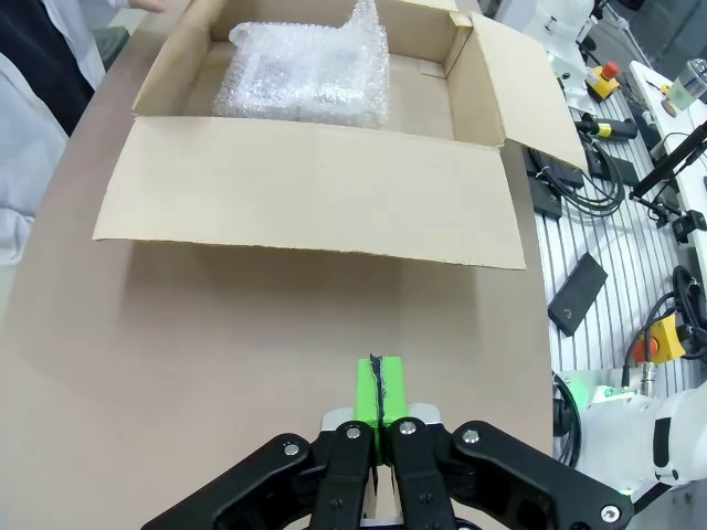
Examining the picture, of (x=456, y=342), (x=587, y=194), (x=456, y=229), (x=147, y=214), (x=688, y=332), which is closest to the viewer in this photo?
(x=147, y=214)

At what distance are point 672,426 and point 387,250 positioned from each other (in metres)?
0.391

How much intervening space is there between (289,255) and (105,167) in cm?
25.0

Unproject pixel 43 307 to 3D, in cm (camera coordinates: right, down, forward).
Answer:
(-32.6, 2.5, 32.0)

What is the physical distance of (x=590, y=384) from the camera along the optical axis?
534mm

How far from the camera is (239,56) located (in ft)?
1.280

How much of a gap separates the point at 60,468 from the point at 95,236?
0.230 meters

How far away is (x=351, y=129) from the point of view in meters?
0.335

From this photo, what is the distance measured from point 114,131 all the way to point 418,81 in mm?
413

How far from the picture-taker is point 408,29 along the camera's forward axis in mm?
466

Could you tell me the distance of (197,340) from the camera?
1.134 feet

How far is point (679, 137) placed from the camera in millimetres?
723

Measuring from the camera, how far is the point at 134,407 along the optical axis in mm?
312

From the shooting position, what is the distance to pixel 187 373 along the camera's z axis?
33.4cm

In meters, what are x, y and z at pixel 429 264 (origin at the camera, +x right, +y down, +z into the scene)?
(0.073, -0.020, 0.416)

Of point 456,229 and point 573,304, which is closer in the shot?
point 456,229

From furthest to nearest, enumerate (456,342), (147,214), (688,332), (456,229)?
1. (688,332)
2. (456,342)
3. (456,229)
4. (147,214)

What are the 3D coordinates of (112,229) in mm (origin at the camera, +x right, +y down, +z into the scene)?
(-186, -41, 258)

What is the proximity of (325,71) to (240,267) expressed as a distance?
0.229 metres

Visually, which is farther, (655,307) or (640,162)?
(640,162)

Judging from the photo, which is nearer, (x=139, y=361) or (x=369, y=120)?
(x=139, y=361)

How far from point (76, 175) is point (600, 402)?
2.499 ft

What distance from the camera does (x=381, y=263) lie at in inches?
15.98
